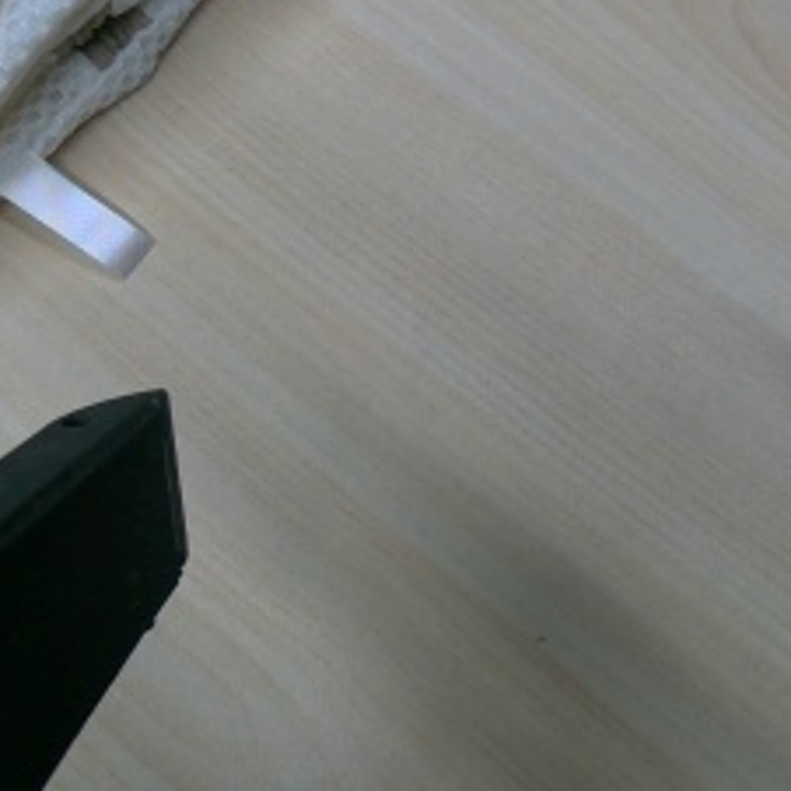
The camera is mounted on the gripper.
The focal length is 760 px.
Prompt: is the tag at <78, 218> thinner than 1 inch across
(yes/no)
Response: Yes

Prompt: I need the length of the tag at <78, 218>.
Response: 1.2 inches

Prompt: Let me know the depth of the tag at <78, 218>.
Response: 6.2 inches

